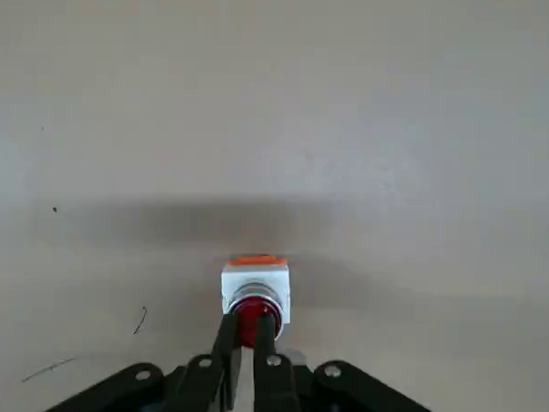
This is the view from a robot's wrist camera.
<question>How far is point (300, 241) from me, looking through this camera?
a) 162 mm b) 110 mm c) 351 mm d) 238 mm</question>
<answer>d) 238 mm</answer>
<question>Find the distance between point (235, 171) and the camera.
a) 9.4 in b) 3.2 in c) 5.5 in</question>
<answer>a) 9.4 in</answer>
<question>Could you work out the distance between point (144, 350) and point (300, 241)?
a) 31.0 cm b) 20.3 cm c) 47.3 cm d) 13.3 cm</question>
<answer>d) 13.3 cm</answer>
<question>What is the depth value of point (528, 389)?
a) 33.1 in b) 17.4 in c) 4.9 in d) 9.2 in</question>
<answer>d) 9.2 in</answer>
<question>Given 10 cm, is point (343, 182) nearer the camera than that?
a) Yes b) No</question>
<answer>b) No</answer>
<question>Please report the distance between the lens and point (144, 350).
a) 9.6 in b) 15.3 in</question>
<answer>a) 9.6 in</answer>
